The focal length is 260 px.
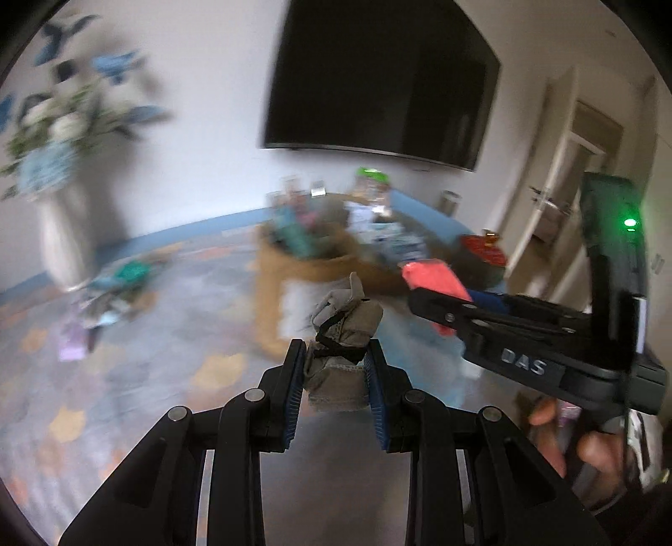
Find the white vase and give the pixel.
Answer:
[63,235]

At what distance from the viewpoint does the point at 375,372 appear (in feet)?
0.291

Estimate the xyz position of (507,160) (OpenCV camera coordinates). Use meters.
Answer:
(1.425, -0.972, 1.591)

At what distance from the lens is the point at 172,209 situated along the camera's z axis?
40.2cm

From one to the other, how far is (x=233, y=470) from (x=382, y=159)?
0.792 m

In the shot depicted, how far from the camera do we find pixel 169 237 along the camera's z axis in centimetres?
39.4

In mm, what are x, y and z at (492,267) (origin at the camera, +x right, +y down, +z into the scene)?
(270, -20, 381)

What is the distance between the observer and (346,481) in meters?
0.164

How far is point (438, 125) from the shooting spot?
61.0 cm

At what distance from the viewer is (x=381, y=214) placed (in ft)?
1.575

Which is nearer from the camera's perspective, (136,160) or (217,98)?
(136,160)

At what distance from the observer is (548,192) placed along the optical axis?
1.198 metres

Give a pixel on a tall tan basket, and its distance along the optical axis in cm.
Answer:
[294, 285], 19.7 cm

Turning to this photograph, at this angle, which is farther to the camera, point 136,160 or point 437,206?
point 437,206

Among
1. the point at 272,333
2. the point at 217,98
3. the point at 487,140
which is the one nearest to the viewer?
the point at 272,333

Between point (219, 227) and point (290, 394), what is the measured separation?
0.439 metres

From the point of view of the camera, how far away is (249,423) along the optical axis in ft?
0.204

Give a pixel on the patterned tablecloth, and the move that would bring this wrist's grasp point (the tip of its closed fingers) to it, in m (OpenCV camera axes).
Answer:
(138, 377), offset (-0.194, 0.063, 0.059)

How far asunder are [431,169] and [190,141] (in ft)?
2.880

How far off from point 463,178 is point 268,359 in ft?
4.417
